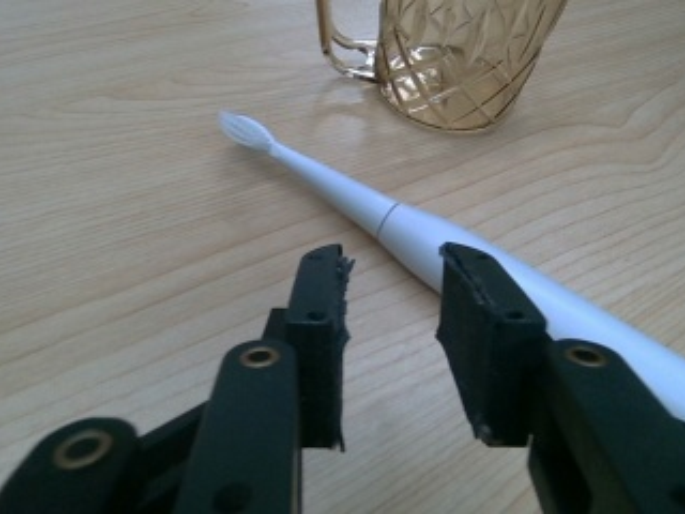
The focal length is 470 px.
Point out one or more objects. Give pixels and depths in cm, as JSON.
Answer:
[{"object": "toothbrush", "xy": [405, 225], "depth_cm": 16.7}, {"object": "mug", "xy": [459, 58], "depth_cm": 18.8}]

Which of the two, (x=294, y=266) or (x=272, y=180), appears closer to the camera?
(x=294, y=266)

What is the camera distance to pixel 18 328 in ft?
0.51

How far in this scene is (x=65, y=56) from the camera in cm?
22.8

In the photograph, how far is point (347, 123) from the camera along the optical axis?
216 mm

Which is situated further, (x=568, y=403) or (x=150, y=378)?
(x=150, y=378)

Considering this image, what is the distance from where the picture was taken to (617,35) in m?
0.27

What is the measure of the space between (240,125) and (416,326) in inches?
4.44

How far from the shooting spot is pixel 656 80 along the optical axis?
0.25 m

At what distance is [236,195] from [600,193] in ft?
0.52

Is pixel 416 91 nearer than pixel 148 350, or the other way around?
pixel 148 350

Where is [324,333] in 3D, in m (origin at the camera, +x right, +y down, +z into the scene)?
(-0.003, 0.012, 0.075)

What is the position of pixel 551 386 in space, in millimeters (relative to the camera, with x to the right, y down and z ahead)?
(32, 20, 70)

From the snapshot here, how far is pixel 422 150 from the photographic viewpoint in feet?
0.69

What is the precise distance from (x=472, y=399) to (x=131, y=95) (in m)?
0.21

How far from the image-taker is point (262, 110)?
217 millimetres

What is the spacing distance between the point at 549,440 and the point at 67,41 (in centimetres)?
27.3

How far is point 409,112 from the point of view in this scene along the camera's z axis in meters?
0.21
